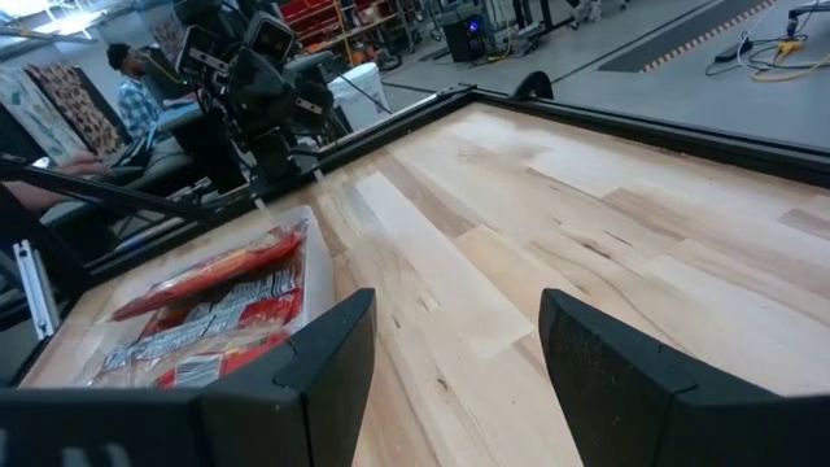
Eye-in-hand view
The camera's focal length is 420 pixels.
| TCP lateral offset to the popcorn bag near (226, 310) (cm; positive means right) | -16.9 |
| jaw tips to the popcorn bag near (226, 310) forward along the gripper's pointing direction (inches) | 8.1 |
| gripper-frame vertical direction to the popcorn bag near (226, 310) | down |
